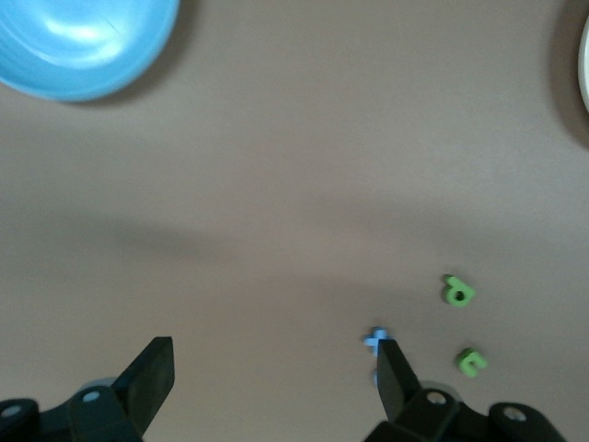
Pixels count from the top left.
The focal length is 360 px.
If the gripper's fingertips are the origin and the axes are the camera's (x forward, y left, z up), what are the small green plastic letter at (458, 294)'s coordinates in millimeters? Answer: (200, -176, -9)
